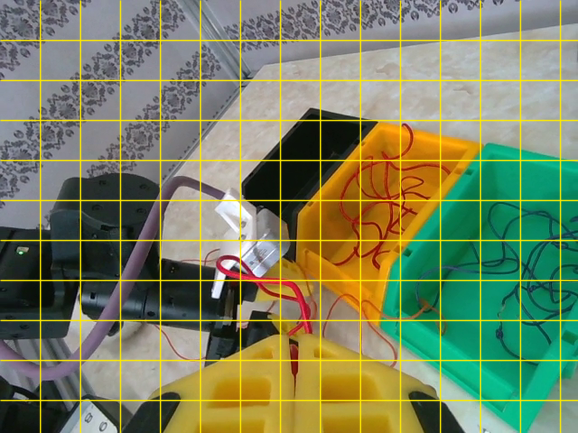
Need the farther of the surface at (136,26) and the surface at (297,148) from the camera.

The surface at (136,26)

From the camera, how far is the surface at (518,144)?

Around 37.9 centimeters

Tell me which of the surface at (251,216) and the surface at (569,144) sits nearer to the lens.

The surface at (251,216)

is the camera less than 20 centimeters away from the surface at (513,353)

No

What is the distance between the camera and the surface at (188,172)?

Around 72.3 centimeters

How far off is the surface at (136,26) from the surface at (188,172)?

Around 32.7 centimeters

